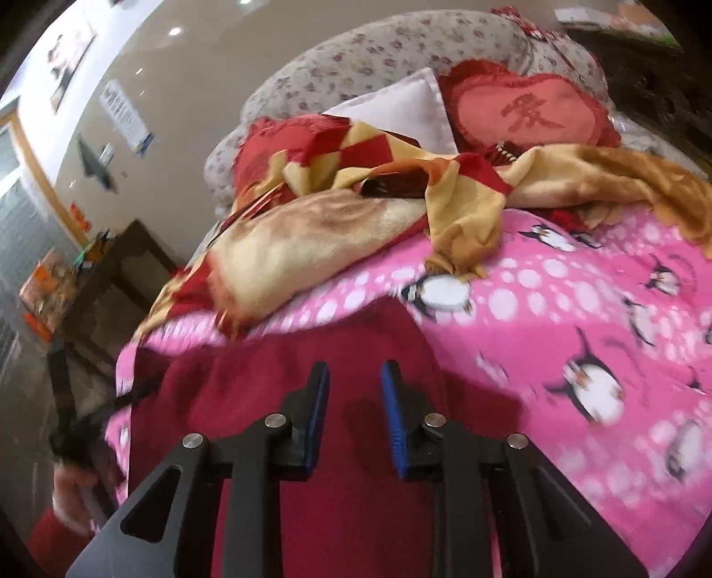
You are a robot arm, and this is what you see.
The image puts the point at (x=516, y=371) at a depth of 135 millimeters.
Taking depth into account, the point at (x=162, y=349) and the point at (x=438, y=130) are 667 millimeters apart.
Comparing the point at (x=472, y=488) with the point at (x=358, y=114), the nearer to the camera is the point at (x=472, y=488).
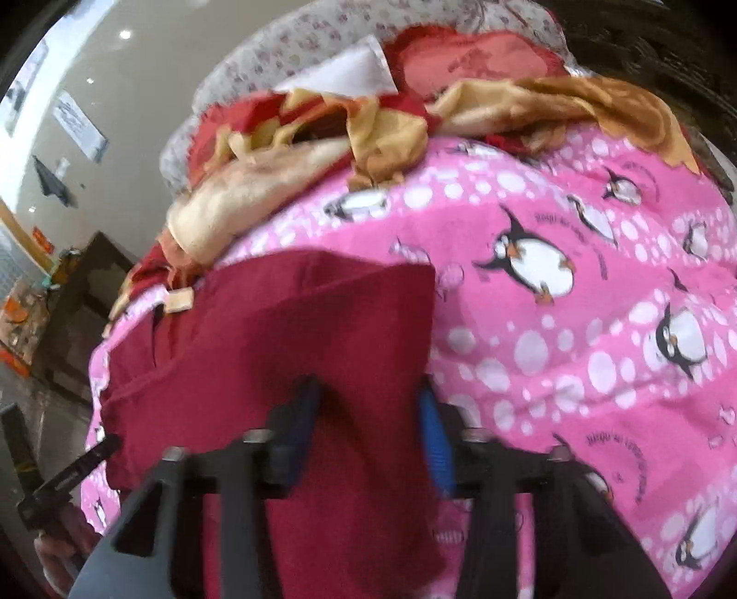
The image puts the point at (x=411, y=220) at a depth of 162 millimeters.
Taking depth into account, the point at (x=412, y=455) and the point at (x=531, y=145) are 328 millimeters apart.
Comparing the point at (x=204, y=189) with the point at (x=430, y=287), the nearer to the camera is the point at (x=430, y=287).
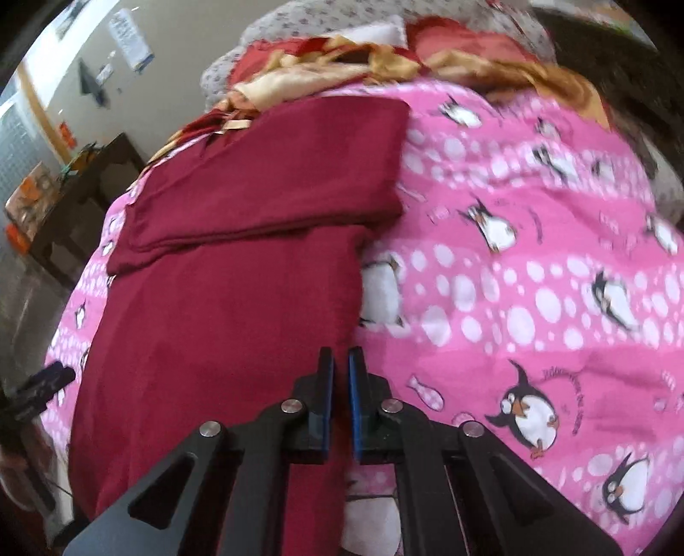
The image puts the point at (x=366, y=427) at a depth of 71 millimeters.
Taking depth into account, the point at (x=417, y=133) and the point at (x=211, y=166) are 225 millimeters apart.
Comparing the point at (x=211, y=166) with the point at (x=406, y=423), the nearer to the camera is the point at (x=406, y=423).
